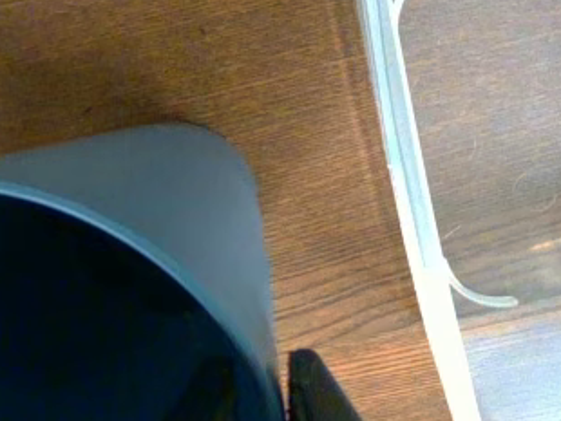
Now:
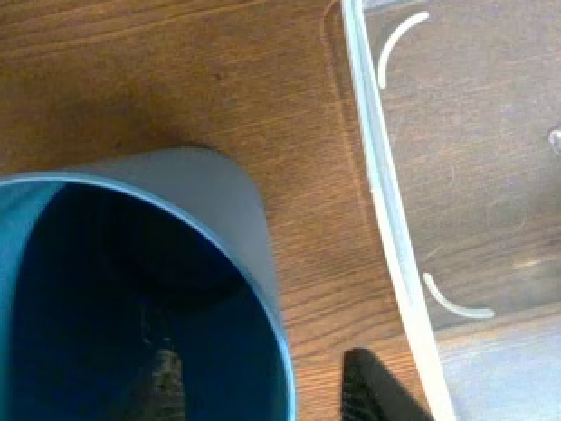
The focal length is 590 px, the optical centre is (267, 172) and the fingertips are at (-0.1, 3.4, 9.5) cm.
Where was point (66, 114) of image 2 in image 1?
[26, 76]
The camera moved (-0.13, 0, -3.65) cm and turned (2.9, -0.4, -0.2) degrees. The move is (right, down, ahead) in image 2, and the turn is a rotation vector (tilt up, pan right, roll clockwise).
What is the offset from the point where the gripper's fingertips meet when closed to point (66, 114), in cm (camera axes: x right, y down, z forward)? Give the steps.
Same point in image 1: (26, 76)
Lens distortion: small
Corrected for the turn = (26, 76) rotated by (-2.9, 0.4, 0.2) degrees = (33, 106)
Parallax in x = 33 − 66 = -33 px
Pixels from centre = 33 − 267 = -234 px
Depth = (focal length × move right − pixels from centre × move ahead) / parallax = (590 × (-0.13) − (-234) × (-3.65)) / (-33) = (-76.7 − 854.1) / (-33) = -930.8 / (-33) = 28.2 cm
Right of the camera = (x − centre x) × depth / focal length = (66 − 267) × 28.2 / 590 = -9.6 cm
Down from the camera = (y − centre y) × depth / focal length = (114 − 172) × 28.2 / 590 = -2.8 cm
Offset = (right, down, depth) − fingertips = (-9.6, -2.8, 28.2) − (-0.1, 3.4, 9.5) = (-9.5, -6.2, 18.7) cm
Between the fingers? no
